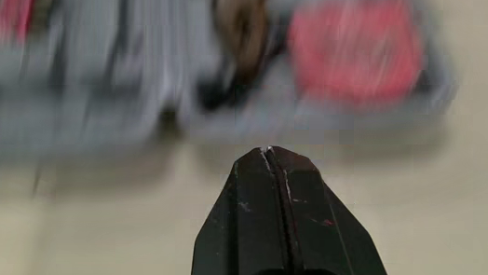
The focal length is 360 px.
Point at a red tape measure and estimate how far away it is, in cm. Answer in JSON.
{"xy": [356, 48], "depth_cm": 16.4}
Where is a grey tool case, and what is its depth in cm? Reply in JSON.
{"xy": [128, 45], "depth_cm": 17.5}
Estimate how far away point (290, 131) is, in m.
0.160
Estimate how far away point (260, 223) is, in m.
0.064
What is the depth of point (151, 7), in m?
0.182
